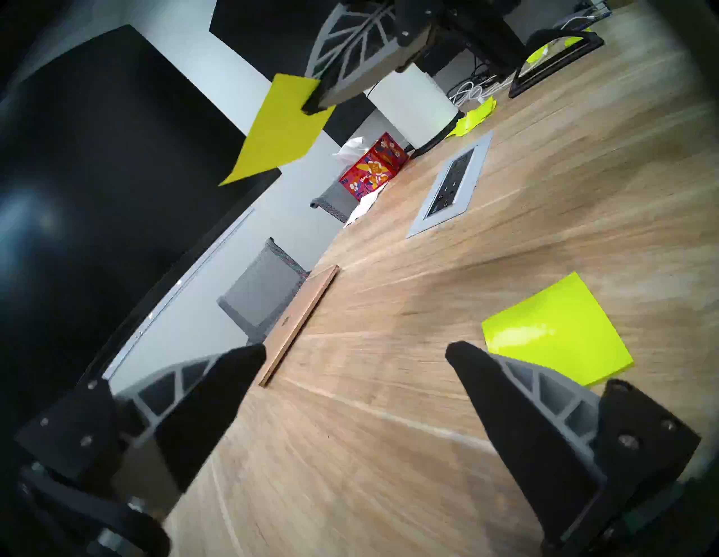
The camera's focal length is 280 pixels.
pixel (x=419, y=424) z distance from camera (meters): 0.194
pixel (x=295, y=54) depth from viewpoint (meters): 1.128
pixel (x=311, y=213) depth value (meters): 2.730
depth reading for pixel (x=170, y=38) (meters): 1.583
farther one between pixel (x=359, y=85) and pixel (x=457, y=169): pixel (x=457, y=169)
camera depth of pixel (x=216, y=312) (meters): 2.274
